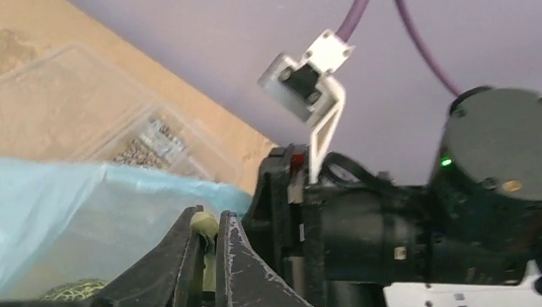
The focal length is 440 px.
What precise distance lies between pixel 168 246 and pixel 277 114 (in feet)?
1.828

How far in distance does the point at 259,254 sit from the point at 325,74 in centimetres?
10.9

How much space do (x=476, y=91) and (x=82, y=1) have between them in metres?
0.568

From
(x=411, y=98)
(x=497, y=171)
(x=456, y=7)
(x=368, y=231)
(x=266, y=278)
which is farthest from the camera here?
(x=411, y=98)

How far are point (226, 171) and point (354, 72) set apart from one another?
21.2 centimetres

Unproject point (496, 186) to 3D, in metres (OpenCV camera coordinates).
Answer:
(0.088, 0.013, 0.177)

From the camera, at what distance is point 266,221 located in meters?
0.249

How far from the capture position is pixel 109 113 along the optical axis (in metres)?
0.517

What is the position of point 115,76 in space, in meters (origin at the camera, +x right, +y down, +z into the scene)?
(-0.204, -0.101, 0.554)

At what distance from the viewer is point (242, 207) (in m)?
0.269

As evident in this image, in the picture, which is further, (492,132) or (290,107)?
(290,107)

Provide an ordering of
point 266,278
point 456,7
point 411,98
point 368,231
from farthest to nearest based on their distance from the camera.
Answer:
point 411,98
point 456,7
point 368,231
point 266,278

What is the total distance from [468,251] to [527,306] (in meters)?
0.223

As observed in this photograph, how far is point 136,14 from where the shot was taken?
23.32 inches

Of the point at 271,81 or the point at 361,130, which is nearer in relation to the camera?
the point at 271,81

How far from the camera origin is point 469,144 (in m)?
0.187

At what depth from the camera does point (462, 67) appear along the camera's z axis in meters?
0.542

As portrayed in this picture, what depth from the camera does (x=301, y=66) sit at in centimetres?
23.0

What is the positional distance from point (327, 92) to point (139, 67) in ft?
1.378

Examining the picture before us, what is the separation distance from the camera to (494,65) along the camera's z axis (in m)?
0.531

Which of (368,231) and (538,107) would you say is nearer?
(538,107)

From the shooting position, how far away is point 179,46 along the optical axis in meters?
0.610

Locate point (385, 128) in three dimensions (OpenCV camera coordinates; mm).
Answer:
(159, -36, 627)
